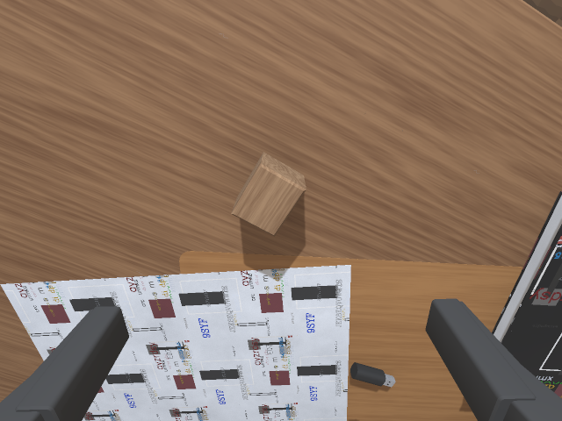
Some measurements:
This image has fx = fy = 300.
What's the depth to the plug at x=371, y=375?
28.7cm from the camera.
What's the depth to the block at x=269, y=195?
19.0cm from the camera.
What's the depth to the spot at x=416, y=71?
18.8cm from the camera.
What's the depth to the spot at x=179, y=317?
27.3cm from the camera.
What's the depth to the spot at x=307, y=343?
28.6cm from the camera.
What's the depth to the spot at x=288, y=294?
26.1cm from the camera.
